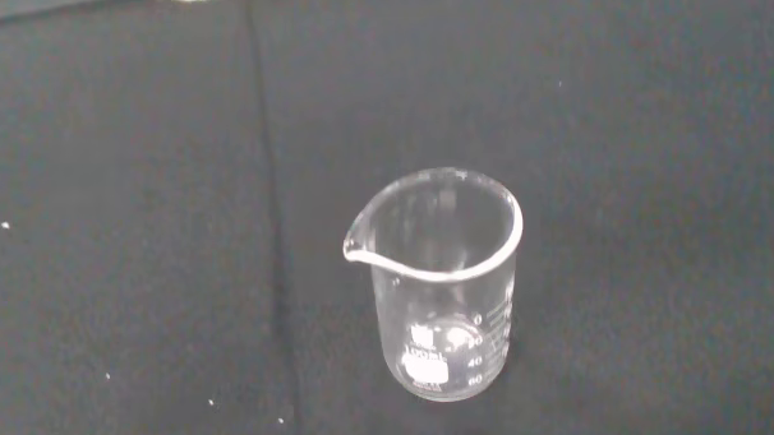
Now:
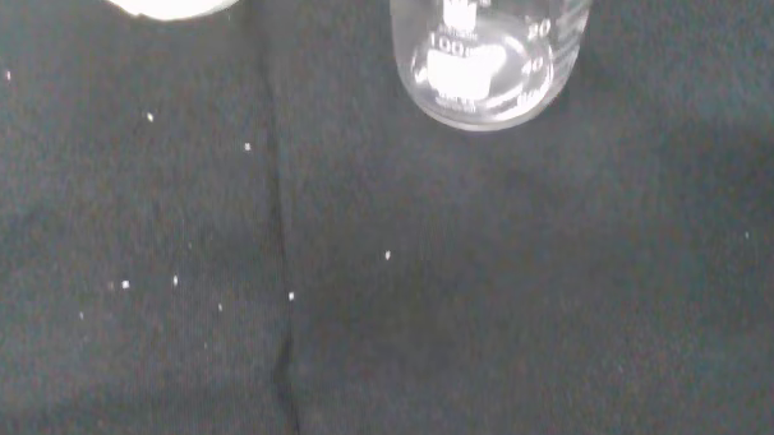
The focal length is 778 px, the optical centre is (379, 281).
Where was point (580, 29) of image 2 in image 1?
[506, 335]
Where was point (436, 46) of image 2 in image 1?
[409, 352]
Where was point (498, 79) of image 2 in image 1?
[454, 371]
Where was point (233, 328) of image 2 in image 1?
out of view
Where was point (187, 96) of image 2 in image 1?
[236, 386]
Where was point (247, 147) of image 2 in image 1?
[280, 421]
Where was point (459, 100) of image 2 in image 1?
[428, 384]
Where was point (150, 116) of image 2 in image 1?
[210, 402]
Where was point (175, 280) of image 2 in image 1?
out of view
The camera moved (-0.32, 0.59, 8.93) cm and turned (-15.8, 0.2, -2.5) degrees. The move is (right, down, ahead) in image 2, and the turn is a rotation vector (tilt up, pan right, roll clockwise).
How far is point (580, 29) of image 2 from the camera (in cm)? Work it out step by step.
In image 1: (506, 335)
Lens distortion: small
Corrected for the turn = (506, 335) rotated by (15.8, -0.2, 2.5) degrees = (508, 124)
Shift in y = 124 - 29 = 95 px
Pixels from centre = 124 - 281 = -157 px
Depth = (focal length * move down - pixels from centre * move ahead) / shift = (778 * 0.59 - (-157) * 8.93) / 95 = (459.02 - (-1402.01)) / 95 = 1861.03 / 95 = 19.6 cm
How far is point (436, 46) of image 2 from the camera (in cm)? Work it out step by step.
In image 1: (409, 352)
Lens distortion: small
Corrected for the turn = (409, 352) rotated by (15.8, -0.2, 2.5) degrees = (408, 137)
Shift in y = 137 - 46 = 91 px
Pixels from centre = 137 - 281 = -144 px
Depth = (focal length * move down - pixels from centre * move ahead) / shift = (778 * 0.59 - (-144) * 8.93) / 91 = (459.02 - (-1285.92)) / 91 = 1744.94 / 91 = 19.2 cm
